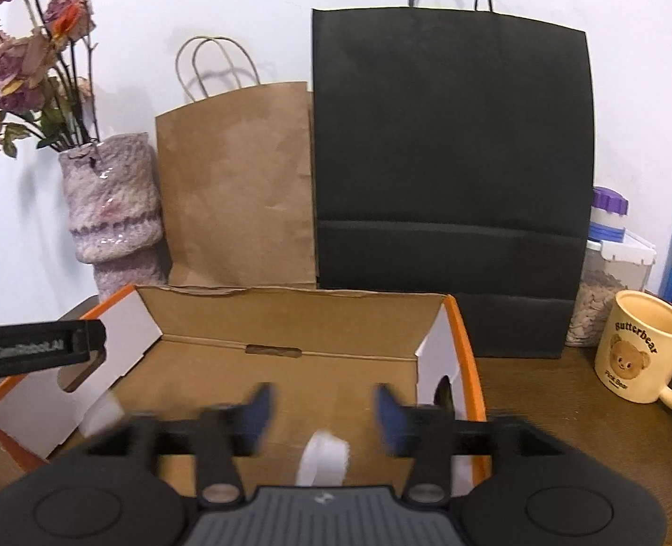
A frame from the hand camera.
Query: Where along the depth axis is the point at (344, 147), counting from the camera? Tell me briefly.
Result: Somewhere near 28.3cm.
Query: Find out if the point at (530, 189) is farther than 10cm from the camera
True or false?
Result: true
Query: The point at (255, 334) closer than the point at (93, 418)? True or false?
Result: false
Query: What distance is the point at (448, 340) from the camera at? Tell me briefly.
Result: Somewhere near 24.5cm.
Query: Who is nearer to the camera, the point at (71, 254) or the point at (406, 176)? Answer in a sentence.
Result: The point at (406, 176) is nearer the lens.
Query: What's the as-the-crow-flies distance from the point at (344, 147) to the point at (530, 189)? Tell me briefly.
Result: approx 16.2cm
